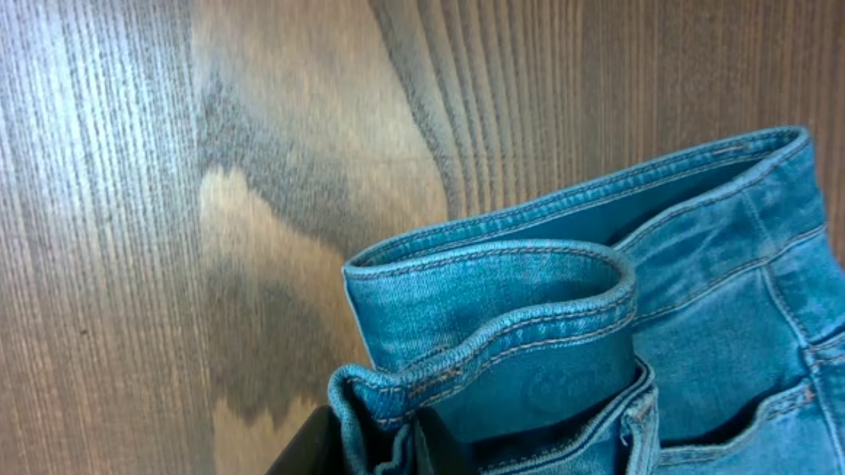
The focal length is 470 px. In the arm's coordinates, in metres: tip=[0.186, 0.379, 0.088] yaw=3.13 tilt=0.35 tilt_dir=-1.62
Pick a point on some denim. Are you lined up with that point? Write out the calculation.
Denim: at (681, 364)
Where the gripper would land: (373, 322)
Gap right in the image ≈ 0.126 m
Gap up in the image ≈ -0.017 m
Image right, in the arm's axes = (cos(yaw), sin(yaw)) = (cos(3.13), sin(3.13)) = (-1.000, 0.012)
Image up, in the arm's axes = (-sin(yaw), cos(yaw)) = (-0.012, -1.000)
Move = gap right × image right + gap up × image up = 0.126 × (-1.000, 0.012) + (-0.017) × (-0.012, -1.000) = (-0.126, 0.019) m
New position = tip + move = (0.186, 0.379) + (-0.126, 0.019) = (0.060, 0.398) m
Distance to move = √((-0.126)² + 0.019²) = 0.127 m
Lined up (within 0.02 m)? 0.127 ≥ 0.02, so no
